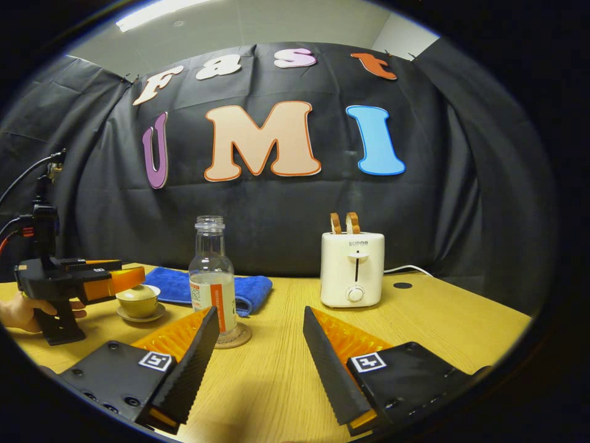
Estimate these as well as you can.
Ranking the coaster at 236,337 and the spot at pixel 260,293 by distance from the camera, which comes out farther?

The spot at pixel 260,293.

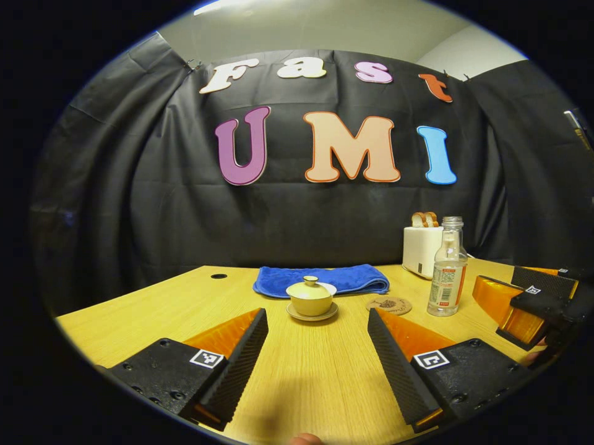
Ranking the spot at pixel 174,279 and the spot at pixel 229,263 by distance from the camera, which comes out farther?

The spot at pixel 229,263.

